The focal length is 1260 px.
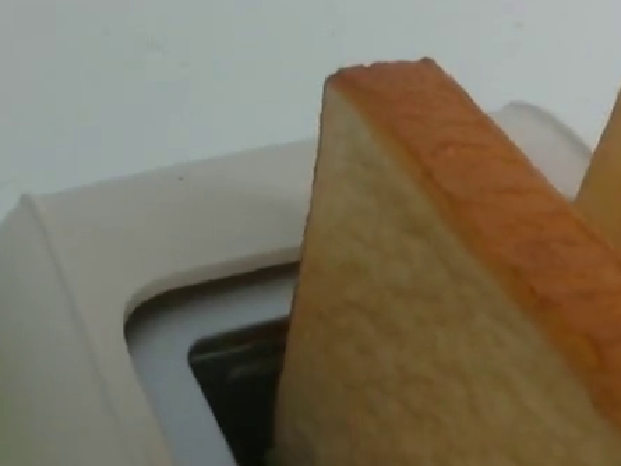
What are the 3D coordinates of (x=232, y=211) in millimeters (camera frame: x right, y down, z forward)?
(-16, -4, 256)

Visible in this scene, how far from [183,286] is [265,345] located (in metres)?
0.02

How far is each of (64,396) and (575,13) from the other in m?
0.35

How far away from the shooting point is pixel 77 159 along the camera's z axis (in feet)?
1.49

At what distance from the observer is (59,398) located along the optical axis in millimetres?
216

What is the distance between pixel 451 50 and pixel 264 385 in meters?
0.29

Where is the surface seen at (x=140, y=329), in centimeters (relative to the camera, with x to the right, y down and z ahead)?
(-3.1, 1.8, 22.7)

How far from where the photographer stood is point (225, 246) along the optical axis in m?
0.25

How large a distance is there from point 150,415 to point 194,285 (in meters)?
0.04

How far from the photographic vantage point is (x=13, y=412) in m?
0.23

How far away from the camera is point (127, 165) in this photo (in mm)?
464

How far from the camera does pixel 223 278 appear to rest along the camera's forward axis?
0.797 feet

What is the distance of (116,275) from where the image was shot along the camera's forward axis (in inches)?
9.31

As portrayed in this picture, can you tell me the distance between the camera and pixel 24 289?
0.777 ft

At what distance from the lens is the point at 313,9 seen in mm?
457

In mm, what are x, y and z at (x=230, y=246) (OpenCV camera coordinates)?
(-16, 3, 247)
